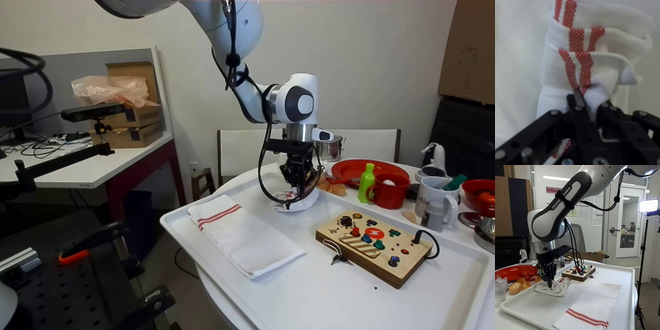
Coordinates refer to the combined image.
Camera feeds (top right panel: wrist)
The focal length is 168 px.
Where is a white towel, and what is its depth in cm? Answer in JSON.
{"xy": [554, 76], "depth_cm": 15.2}
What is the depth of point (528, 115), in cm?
19.9
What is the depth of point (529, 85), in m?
0.192
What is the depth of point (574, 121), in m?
0.109
